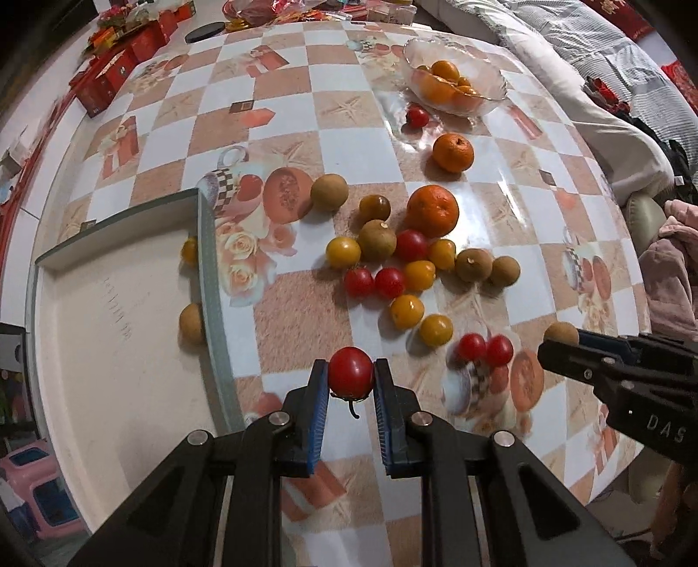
Comparing the surface at x=492, y=223 with the surface at x=330, y=507, the nearer to the camera is the surface at x=330, y=507.
The surface at x=258, y=254 and the surface at x=330, y=507 are 190 millimetres apart.
The surface at x=555, y=232 and the surface at x=258, y=254 differ in depth, and the closer of them is the surface at x=258, y=254.
The estimated depth of the surface at x=415, y=237 from the camera is 174 millimetres.
The straight-line distance between the surface at x=375, y=151 and the surface at x=415, y=237 is 95 millimetres.
